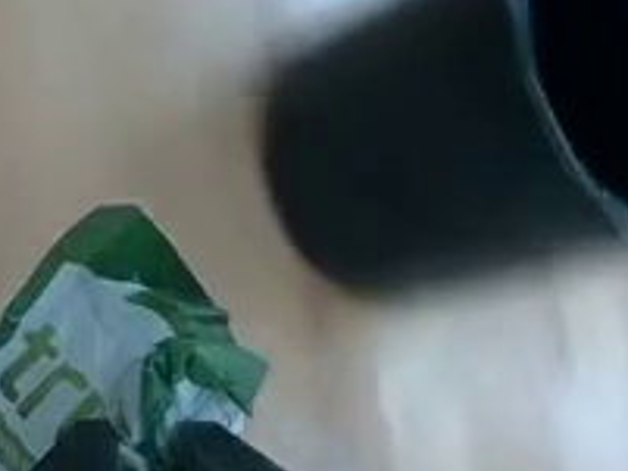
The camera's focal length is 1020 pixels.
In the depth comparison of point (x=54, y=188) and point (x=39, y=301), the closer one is point (x=39, y=301).
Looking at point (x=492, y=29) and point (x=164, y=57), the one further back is point (x=164, y=57).
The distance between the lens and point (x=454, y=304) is 33.2 cm.
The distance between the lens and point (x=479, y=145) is 24.1 cm.
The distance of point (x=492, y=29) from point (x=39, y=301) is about 14.6 cm.
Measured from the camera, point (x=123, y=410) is 10.7 cm away.
